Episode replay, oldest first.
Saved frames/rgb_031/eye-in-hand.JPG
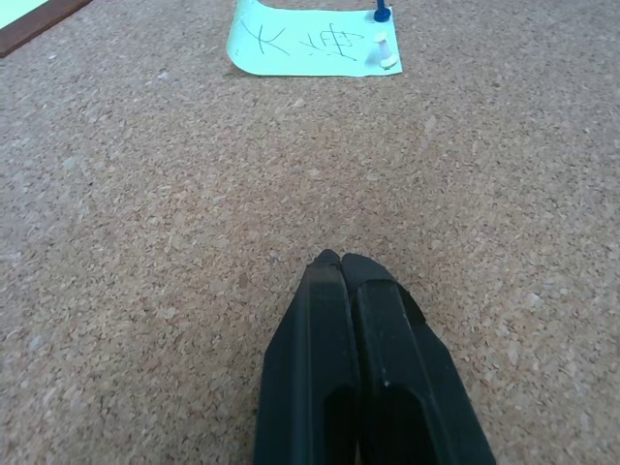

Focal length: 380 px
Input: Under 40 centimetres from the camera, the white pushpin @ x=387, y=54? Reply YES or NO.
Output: YES
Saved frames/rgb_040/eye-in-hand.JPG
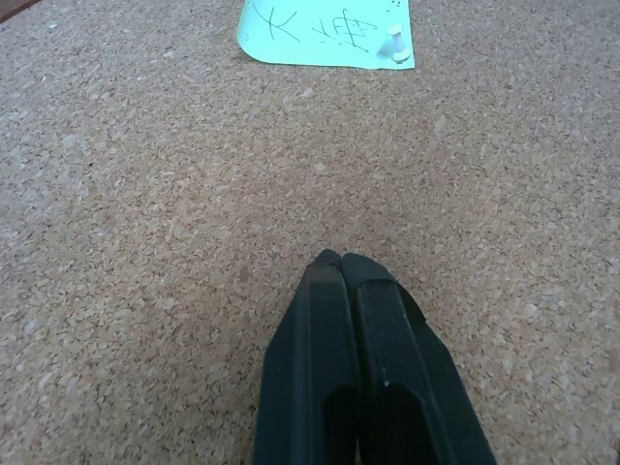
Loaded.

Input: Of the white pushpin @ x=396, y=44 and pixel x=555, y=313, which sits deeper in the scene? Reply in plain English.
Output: Of the white pushpin @ x=396, y=44 and pixel x=555, y=313, the more remote from the camera is the white pushpin @ x=396, y=44.
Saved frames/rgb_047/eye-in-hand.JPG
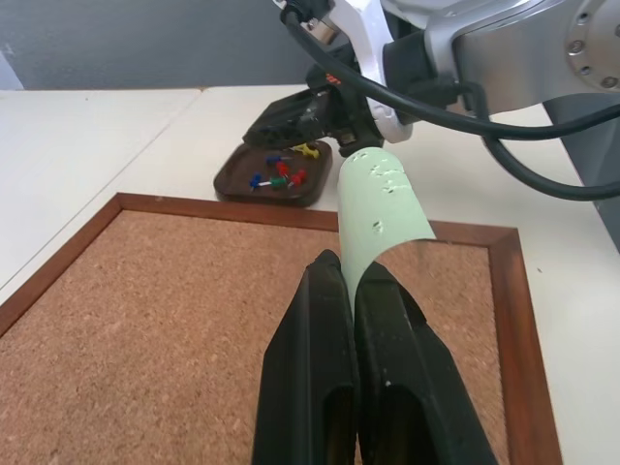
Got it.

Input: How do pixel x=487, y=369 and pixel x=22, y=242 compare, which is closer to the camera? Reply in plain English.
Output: Between pixel x=487, y=369 and pixel x=22, y=242, the one that comes first in depth is pixel x=487, y=369.
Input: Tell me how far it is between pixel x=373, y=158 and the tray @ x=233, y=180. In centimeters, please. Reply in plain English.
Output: The Euclidean distance from pixel x=373, y=158 to the tray @ x=233, y=180 measures 21.6 centimetres.
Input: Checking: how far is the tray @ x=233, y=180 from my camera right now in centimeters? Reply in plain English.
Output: The distance from the camera to the tray @ x=233, y=180 comes out to 31.5 centimetres.
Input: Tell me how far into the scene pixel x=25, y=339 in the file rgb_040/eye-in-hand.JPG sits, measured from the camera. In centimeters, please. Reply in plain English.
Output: The scene depth at pixel x=25, y=339 in the file rgb_040/eye-in-hand.JPG is 9.6 centimetres.
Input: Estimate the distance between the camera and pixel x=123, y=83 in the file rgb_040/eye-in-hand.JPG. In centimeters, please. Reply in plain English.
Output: The depth of pixel x=123, y=83 in the file rgb_040/eye-in-hand.JPG is 14.4 centimetres.
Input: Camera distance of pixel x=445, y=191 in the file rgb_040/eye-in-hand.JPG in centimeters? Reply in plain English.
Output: The camera sees pixel x=445, y=191 in the file rgb_040/eye-in-hand.JPG at a depth of 11.7 centimetres.
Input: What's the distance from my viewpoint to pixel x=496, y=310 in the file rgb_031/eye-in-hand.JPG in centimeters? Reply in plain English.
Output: From the lens, pixel x=496, y=310 in the file rgb_031/eye-in-hand.JPG is about 9.7 centimetres away.
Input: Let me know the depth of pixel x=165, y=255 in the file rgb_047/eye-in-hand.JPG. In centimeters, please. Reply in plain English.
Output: Pixel x=165, y=255 in the file rgb_047/eye-in-hand.JPG lies at roughly 24.7 centimetres from the camera.
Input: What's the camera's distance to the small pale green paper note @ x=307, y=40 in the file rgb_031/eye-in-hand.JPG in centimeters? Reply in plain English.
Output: The scene depth at the small pale green paper note @ x=307, y=40 in the file rgb_031/eye-in-hand.JPG is 16.4 centimetres.
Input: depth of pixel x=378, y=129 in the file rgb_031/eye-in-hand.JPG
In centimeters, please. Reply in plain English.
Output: The range from the camera to pixel x=378, y=129 in the file rgb_031/eye-in-hand.JPG is 13.3 centimetres.
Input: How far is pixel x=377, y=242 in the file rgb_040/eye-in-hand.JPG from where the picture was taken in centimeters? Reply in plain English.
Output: Pixel x=377, y=242 in the file rgb_040/eye-in-hand.JPG has a depth from the camera of 10.9 centimetres.
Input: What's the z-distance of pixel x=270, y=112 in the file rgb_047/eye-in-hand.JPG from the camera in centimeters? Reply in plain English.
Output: Pixel x=270, y=112 in the file rgb_047/eye-in-hand.JPG is at a depth of 26.8 centimetres.
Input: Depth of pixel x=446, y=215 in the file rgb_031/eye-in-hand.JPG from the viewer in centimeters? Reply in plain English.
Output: In camera coordinates, pixel x=446, y=215 in the file rgb_031/eye-in-hand.JPG has a depth of 11.3 centimetres.
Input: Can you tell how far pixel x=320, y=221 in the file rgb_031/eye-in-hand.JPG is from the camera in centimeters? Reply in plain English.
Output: Measured from the camera, pixel x=320, y=221 in the file rgb_031/eye-in-hand.JPG is 11.4 centimetres away.
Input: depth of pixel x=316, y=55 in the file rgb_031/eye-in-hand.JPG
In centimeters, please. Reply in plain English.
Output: Pixel x=316, y=55 in the file rgb_031/eye-in-hand.JPG lies at roughly 15.9 centimetres from the camera.
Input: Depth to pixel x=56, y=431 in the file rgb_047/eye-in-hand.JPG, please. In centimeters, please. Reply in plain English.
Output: The camera sees pixel x=56, y=431 in the file rgb_047/eye-in-hand.JPG at a depth of 16.6 centimetres.
